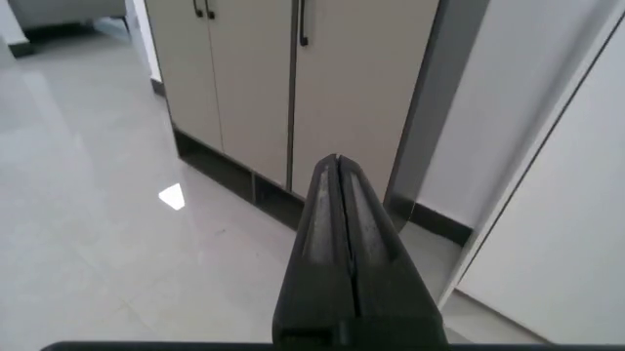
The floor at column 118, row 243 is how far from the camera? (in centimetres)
88.1
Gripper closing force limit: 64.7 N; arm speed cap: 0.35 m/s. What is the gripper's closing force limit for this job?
64.7 N
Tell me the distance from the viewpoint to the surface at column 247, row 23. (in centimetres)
68.1
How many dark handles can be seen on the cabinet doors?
There are three dark handles.
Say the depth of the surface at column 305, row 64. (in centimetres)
64.5
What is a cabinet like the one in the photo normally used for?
Storing things
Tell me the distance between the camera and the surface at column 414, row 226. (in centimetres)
98.8
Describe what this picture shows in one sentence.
A black gripper points out over a glossy pale floor toward a light-coloured cabinet with dark handles and dark trim, with white surfaces to the right.
